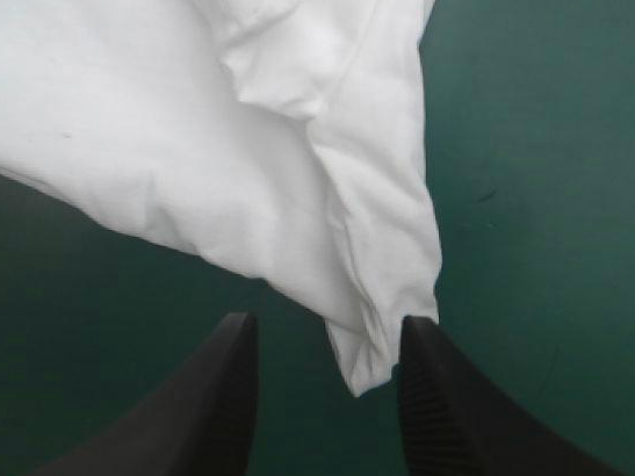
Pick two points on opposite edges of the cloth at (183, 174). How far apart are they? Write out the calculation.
Real size ≈ 16.1 cm
Edges: (4, 174), (423, 174)
Size in pixels = 423 - 4 = 419 px
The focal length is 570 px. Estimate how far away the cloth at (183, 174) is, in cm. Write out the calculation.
Depth = focal length × real size / size in pixels = 570 × 16.1 / 419 = 21.9 cm
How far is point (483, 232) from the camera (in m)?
0.211
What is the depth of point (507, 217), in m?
0.209
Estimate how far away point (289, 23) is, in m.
0.179
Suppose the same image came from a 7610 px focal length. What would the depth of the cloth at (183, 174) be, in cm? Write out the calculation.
Depth = focal length × real size / size in pixels = 7610 × 16.1 / 419 = 292.4 cm
